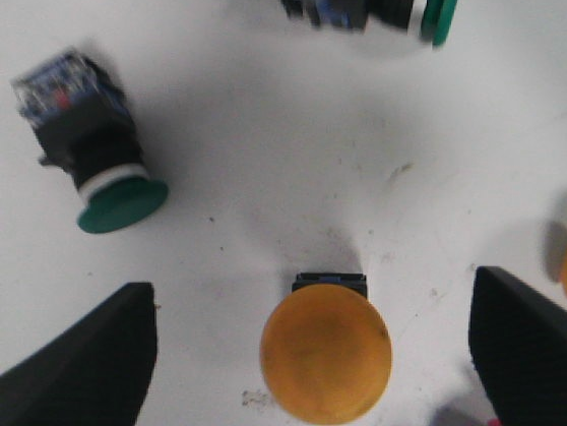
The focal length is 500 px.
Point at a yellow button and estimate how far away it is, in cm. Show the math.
Position in the image: (326, 342)
Opposite edges: (260, 353), (390, 353)
Span in pixels = 390 − 260 = 130 px
Physical span ≈ 3.9 cm
Depth = focal length × physical span ÷ span in pixels = 500 × 3.9 ÷ 130 = 15.0 cm
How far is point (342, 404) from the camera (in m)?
0.14
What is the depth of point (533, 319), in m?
0.09
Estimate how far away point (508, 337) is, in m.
0.09
